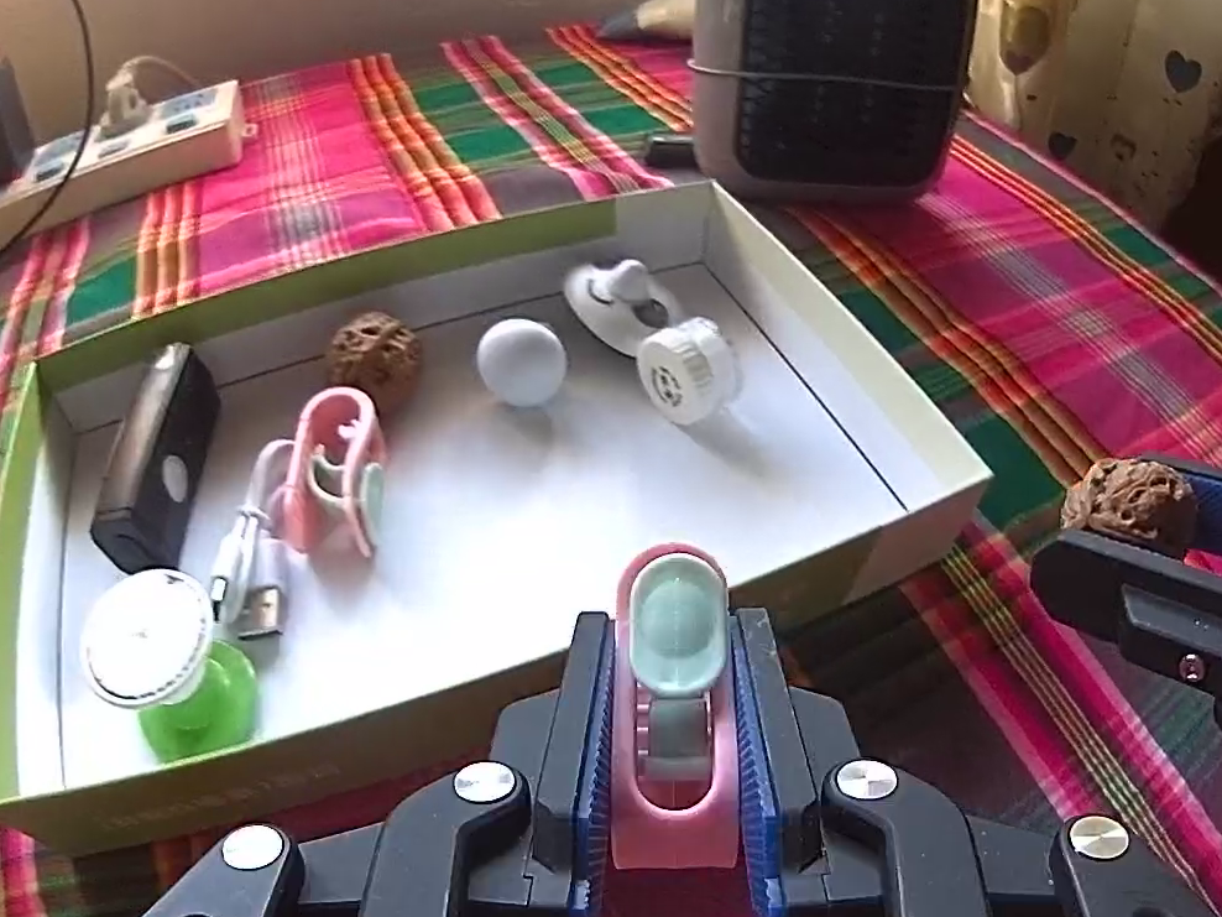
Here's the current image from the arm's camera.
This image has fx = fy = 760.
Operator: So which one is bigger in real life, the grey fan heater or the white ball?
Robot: the grey fan heater
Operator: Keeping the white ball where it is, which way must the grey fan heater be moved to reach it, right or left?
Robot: left
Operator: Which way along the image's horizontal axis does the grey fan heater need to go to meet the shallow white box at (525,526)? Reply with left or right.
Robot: left
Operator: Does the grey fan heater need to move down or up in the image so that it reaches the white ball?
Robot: down
